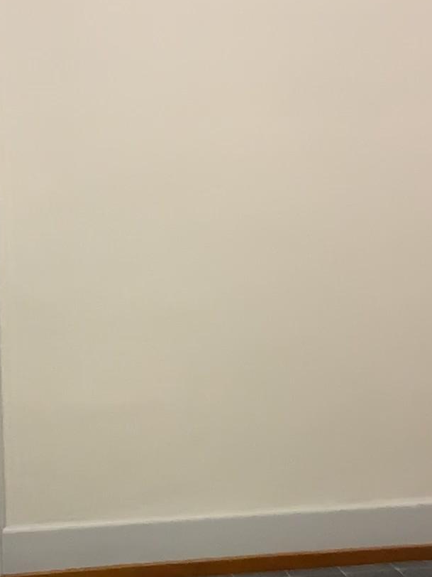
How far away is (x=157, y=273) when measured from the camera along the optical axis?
12.8ft

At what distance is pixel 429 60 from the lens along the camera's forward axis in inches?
160

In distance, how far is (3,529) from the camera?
12.5 feet

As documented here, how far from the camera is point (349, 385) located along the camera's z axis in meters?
4.14

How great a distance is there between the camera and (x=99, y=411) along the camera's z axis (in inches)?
153

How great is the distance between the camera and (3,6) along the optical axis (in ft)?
12.0

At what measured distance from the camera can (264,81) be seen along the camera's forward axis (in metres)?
3.92

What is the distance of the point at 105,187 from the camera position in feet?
12.5

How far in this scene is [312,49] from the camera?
3950 millimetres
